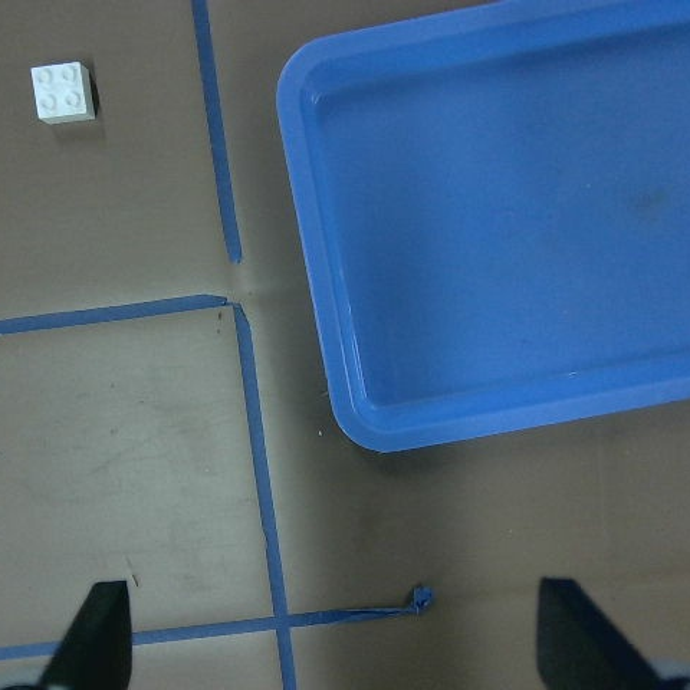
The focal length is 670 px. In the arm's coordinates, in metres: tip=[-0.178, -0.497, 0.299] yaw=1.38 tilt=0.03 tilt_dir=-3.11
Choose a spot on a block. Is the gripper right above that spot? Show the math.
Block: at (62, 92)
Going straight down, the gripper lands at: (310, 394)
Offset right in the image ≈ -0.155 m
Offset up in the image ≈ 0.202 m
Image right, in the arm's axes = (cos(yaw), sin(yaw)) = (cos(1.38), sin(1.38)) = (0.190, 0.982)
Image up, in the arm's axes = (-sin(yaw), cos(yaw)) = (-0.982, 0.190)
Move = offset right * image right + offset up * image up = -0.155 * (0.190, 0.982) + 0.202 * (-0.982, 0.190) = (-0.228, -0.114) m
New position = tip + move = (-0.178, -0.497) + (-0.228, -0.114) = (-0.406, -0.611) m
Distance to move = sqrt((-0.228)^2 + (-0.114)^2) = 0.255 m
Lined up (within 0.02 m)? 0.255 >= 0.02, so no
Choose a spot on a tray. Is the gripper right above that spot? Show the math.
Tray: at (513, 166)
Going straight down, the gripper lands at: (310, 394)
Offset right in the image ≈ 0.139 m
Offset up in the image ≈ 0.151 m
Image right, in the arm's axes = (cos(yaw), sin(yaw)) = (cos(1.38), sin(1.38)) = (0.190, 0.982)
Image up, in the arm's axes = (-sin(yaw), cos(yaw)) = (-0.982, 0.190)
Move = offset right * image right + offset up * image up = 0.139 * (0.190, 0.982) + 0.151 * (-0.982, 0.190) = (-0.122, 0.165) m
New position = tip + move = (-0.178, -0.497) + (-0.122, 0.165) = (-0.300, -0.332) m
Distance to move = sqrt((-0.122)^2 + 0.165^2) = 0.205 m
Lined up (within 0.02 m)? 0.205 >= 0.02, so no
